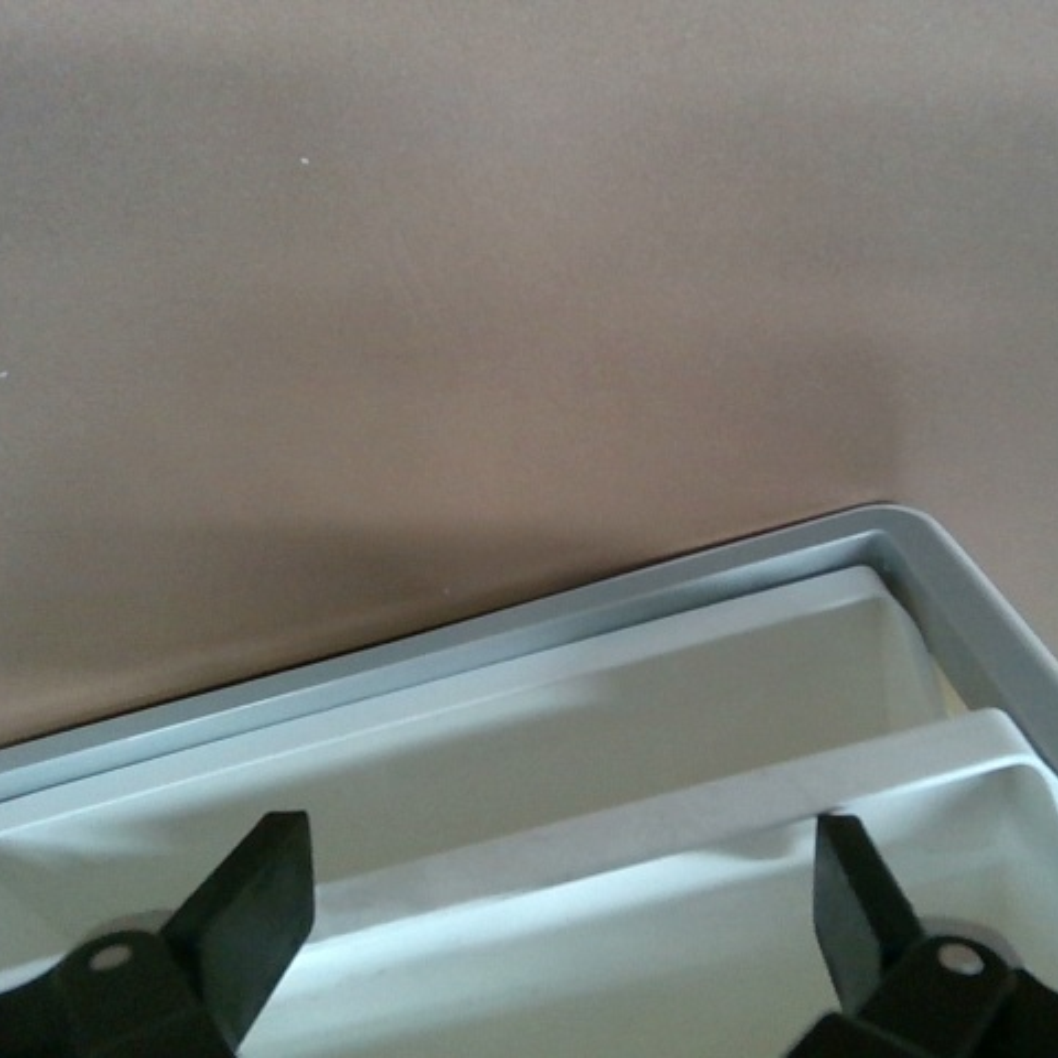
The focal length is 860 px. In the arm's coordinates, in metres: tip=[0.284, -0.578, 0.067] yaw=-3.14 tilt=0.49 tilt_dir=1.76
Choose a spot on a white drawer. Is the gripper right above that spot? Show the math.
White drawer: pixel (633, 730)
Where the gripper would land: (563, 861)
Gap right in the picture: about 0.019 m
Gap up in the picture: about -0.014 m (measured in the arm's xy plane; from this camera angle, the point appears above the landing spot)
Picture right, in the arm's axes = (cos(yaw), sin(yaw)) = (cos(-3.14), sin(-3.14)) = (-1.000, -0.002)
Picture up, in the arm's axes = (-sin(yaw), cos(yaw)) = (0.002, -1.000)
Move = gap right * picture right + gap up * picture up = 0.019 * (-1.000, -0.002) + (-0.014) * (0.002, -1.000) = (-0.019, 0.014) m
New position = tip + move = (0.284, -0.578) + (-0.019, 0.014) = (0.265, -0.564) m
Length of the move = sqrt((-0.019)^2 + 0.014^2) = 0.024 m
Lined up (within 0.02 m)? 0.024 >= 0.02, so no
